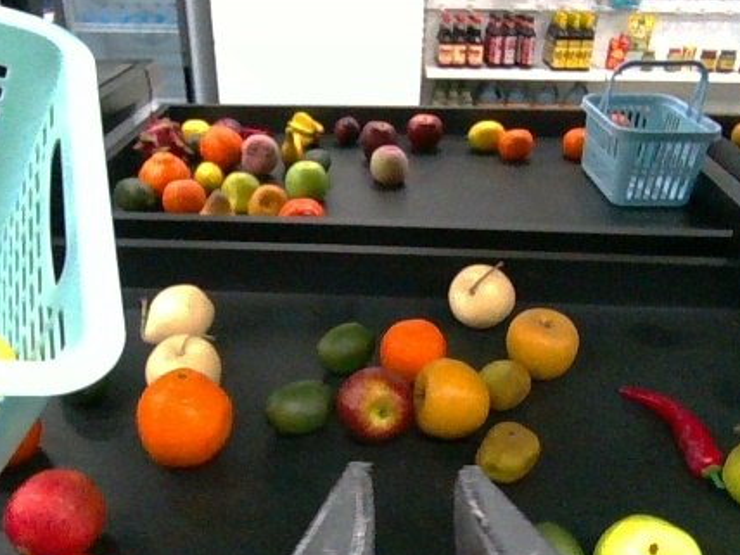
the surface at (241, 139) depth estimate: 1.42 m
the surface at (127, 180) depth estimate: 1.26 m
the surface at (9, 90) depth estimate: 0.44 m
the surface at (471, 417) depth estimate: 0.72 m
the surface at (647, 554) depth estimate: 0.53 m
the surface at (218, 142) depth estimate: 1.37 m
